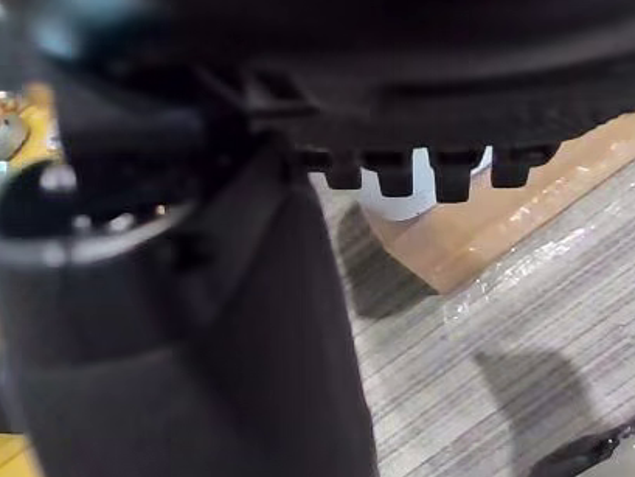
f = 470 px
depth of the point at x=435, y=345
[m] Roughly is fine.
0.62 m.
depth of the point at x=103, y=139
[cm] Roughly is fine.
5 cm.
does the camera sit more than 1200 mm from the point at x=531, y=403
No.
